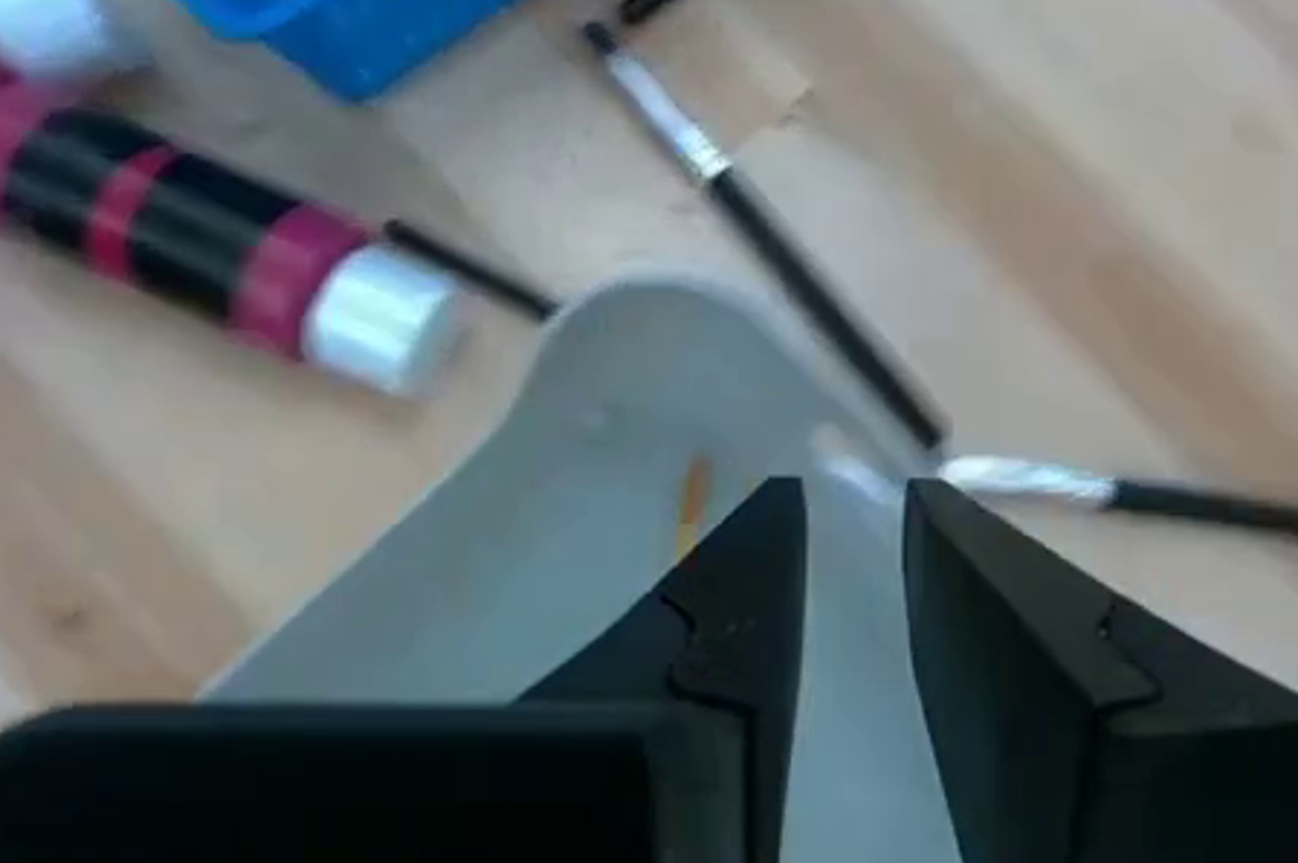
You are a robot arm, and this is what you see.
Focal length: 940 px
Would you mind estimating how wide the white cap located at (383,308) is?
[A] 5 mm
[B] 29 mm
[C] 10 mm
[D] 17 mm
=> [B]
Depth of the white cap located at (383,308) from the viewer?
[A] 190 mm
[B] 296 mm
=> [A]
Looking at this photo, what's the depth of the red paint bottle located at (56,172)?
[A] 823 mm
[B] 184 mm
[C] 390 mm
=> [B]
